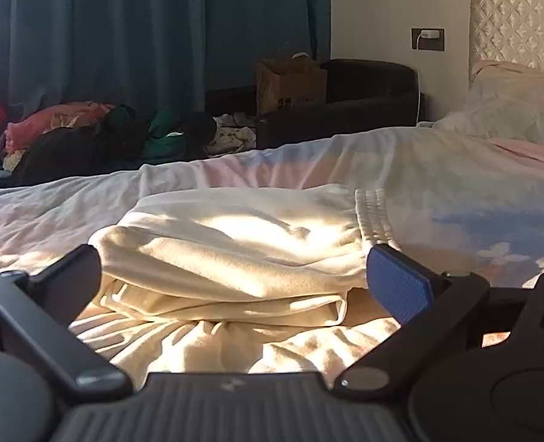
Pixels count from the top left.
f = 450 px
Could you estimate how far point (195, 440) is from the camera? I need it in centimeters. Roughly 5.0 centimeters.
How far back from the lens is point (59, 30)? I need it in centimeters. Around 146.7 centimeters.
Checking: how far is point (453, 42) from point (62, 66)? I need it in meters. Estimated: 1.450 meters.
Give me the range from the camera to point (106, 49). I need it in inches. 63.1 inches or so.
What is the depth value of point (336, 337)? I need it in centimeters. Looks like 43.9 centimeters.
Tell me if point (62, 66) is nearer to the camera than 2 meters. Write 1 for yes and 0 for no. 1
